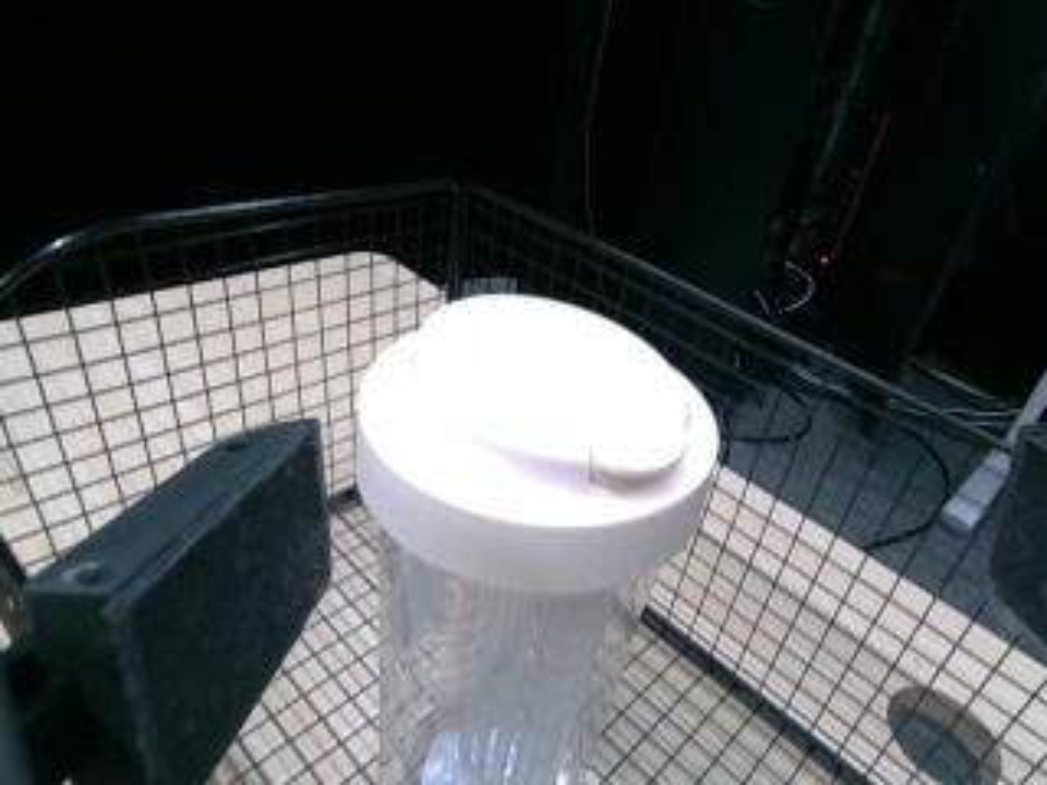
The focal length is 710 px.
Prompt: To get to the lid in this view, which way must the basket seen at (832, 665) slide, left or right?
Response: left

Prompt: Compared with the lid, is the basket seen at (832, 665) farther from the camera or closer to it?
Response: farther

Prompt: To land on the basket seen at (832, 665), should the lid move up or down on screen?
Response: down

Prompt: Is the lid narrow enough to fit in the gripper, which opens to 120 mm?
Response: yes

